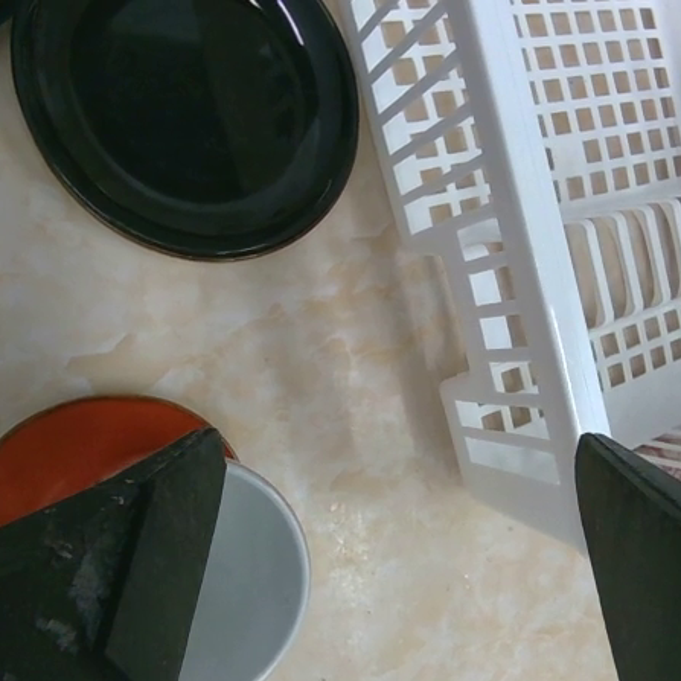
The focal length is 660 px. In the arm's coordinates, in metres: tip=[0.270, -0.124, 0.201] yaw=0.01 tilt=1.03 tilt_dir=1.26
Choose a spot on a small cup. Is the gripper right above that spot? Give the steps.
Small cup: pixel (249, 587)
Going straight down, the gripper lands at: (216, 433)
Offset right in the image ≈ -0.008 m (as if seen from straight overhead; perspective puts the point's pixel right of the landing spot)
Offset up in the image ≈ -0.049 m
Image right, in the arm's axes = (cos(yaw), sin(yaw)) = (cos(0.01), sin(0.01)) = (1.000, 0.010)
Image up, in the arm's axes = (-sin(yaw), cos(yaw)) = (-0.010, 1.000)
Move = offset right × image right + offset up × image up = -0.008 × (1.000, 0.010) + (-0.049) × (-0.010, 1.000) = (-0.008, -0.049) m
Goal = tip + move = (0.270, -0.124) + (-0.008, -0.049) = (0.262, -0.173) m
Distance to move = √((-0.008)² + (-0.049)²) = 0.050 m
Lined up (within 0.02 m)? 0.050 ≥ 0.02, so no
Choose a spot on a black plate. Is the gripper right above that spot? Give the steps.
Black plate: pixel (188, 115)
Going straight down, the gripper lands at: (216, 433)
Offset right in the image ≈ -0.022 m
Offset up in the image ≈ 0.143 m
Image right, in the arm's axes = (cos(yaw), sin(yaw)) = (cos(0.01), sin(0.01)) = (1.000, 0.010)
Image up, in the arm's axes = (-sin(yaw), cos(yaw)) = (-0.010, 1.000)
Move = offset right × image right + offset up × image up = -0.022 × (1.000, 0.010) + 0.143 × (-0.010, 1.000) = (-0.023, 0.143) m
Goal = tip + move = (0.270, -0.124) + (-0.023, 0.143) = (0.247, 0.019) m
Distance to move = √((-0.023)² + 0.143²) = 0.145 m
Lined up (within 0.02 m)? 0.145 ≥ 0.02, so no
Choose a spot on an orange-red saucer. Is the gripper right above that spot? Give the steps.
Orange-red saucer: pixel (58, 450)
Going straight down, the gripper lands at: (216, 433)
Offset right in the image ≈ -0.067 m
Offset up in the image ≈ -0.006 m
Image right, in the arm's axes = (cos(yaw), sin(yaw)) = (cos(0.01), sin(0.01)) = (1.000, 0.010)
Image up, in the arm's axes = (-sin(yaw), cos(yaw)) = (-0.010, 1.000)
Move = offset right × image right + offset up × image up = -0.067 × (1.000, 0.010) + (-0.006) × (-0.010, 1.000) = (-0.067, -0.007) m
Goal = tip + move = (0.270, -0.124) + (-0.067, -0.007) = (0.203, -0.131) m
Distance to move = √((-0.067)² + (-0.007)²) = 0.067 m
Lined up (within 0.02 m)? 0.067 ≥ 0.02, so no
